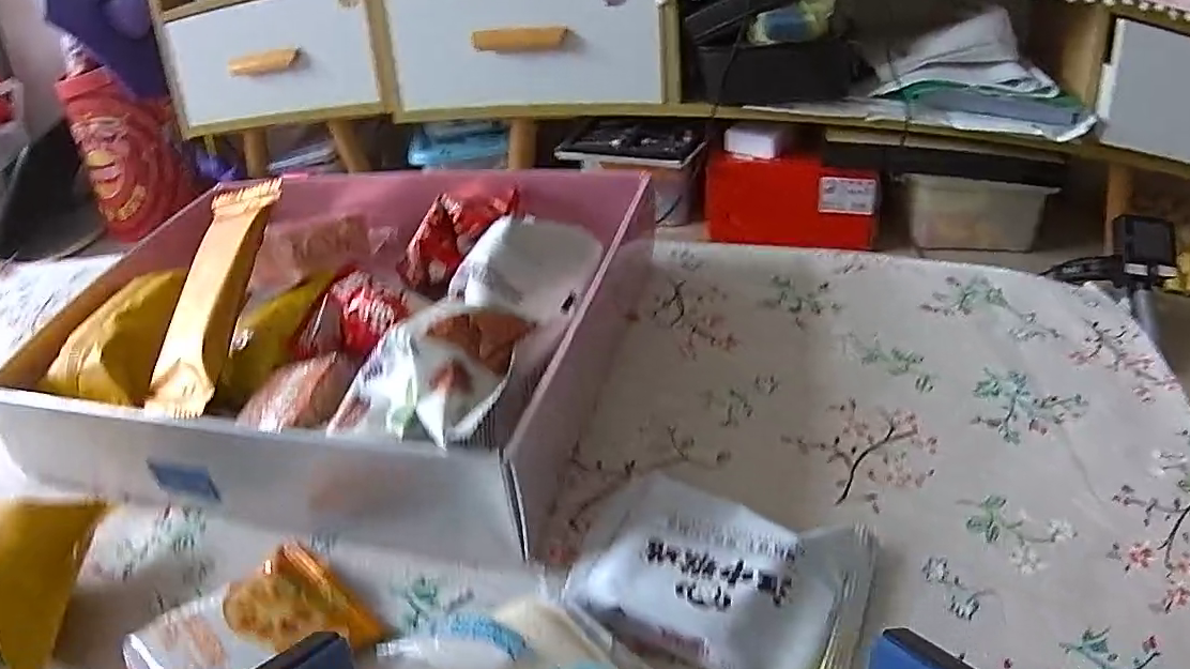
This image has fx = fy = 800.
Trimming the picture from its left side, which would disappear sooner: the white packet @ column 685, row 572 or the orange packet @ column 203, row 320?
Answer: the orange packet
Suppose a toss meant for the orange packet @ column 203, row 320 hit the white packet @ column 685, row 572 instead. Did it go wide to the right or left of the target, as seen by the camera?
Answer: right
